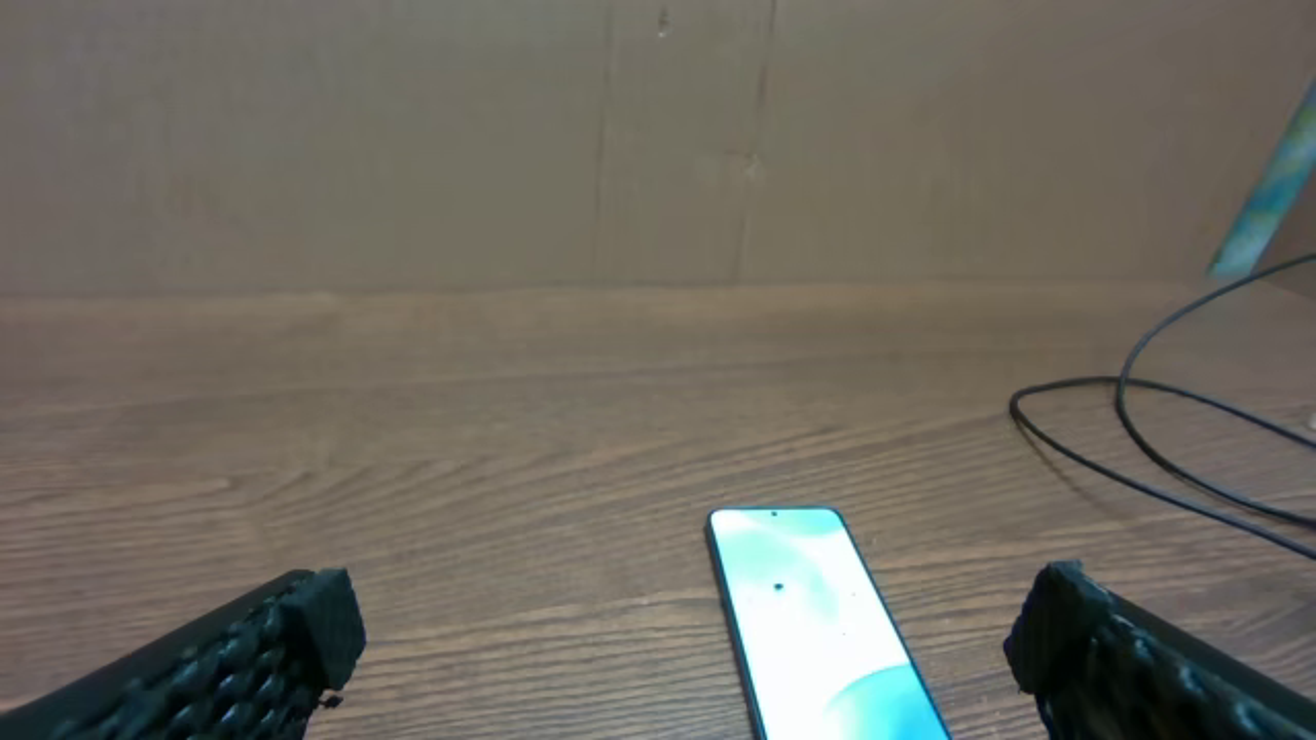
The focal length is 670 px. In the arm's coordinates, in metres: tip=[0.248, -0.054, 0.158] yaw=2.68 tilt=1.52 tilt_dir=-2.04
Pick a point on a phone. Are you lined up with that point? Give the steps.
Phone: at (829, 675)
Where the gripper would land if lowered straight down: below the picture
Offset right in the picture ≈ 0.091 m
Offset up in the picture ≈ 0.115 m
Picture right, in the arm's axes = (cos(yaw), sin(yaw)) = (cos(2.68), sin(2.68)) = (-0.895, 0.445)
Picture up, in the arm's axes = (-sin(yaw), cos(yaw)) = (-0.445, -0.895)
Move = offset right × picture right + offset up × picture up = 0.091 × (-0.895, 0.445) + 0.115 × (-0.445, -0.895) = (-0.133, -0.062) m
New position = tip + move = (0.248, -0.054) + (-0.133, -0.062) = (0.115, -0.116) m
Length of the move = √((-0.133)² + (-0.062)²) = 0.147 m
Lined up (within 0.02 m)? 0.147 ≥ 0.02, so no
